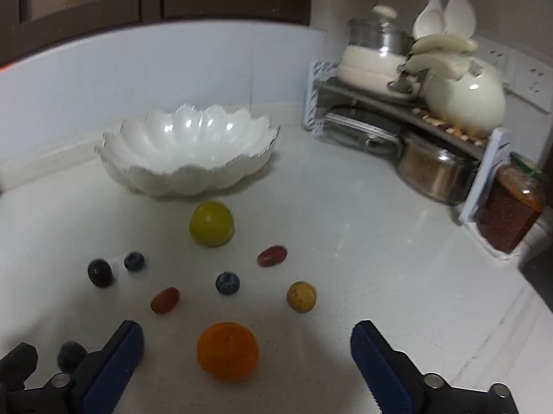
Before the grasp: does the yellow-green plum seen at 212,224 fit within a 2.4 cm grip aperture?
no
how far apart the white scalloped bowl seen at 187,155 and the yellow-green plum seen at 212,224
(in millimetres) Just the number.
240
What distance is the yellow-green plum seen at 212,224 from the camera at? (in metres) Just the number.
0.279
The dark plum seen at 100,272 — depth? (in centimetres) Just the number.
24.6
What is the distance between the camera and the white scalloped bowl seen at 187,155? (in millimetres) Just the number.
463
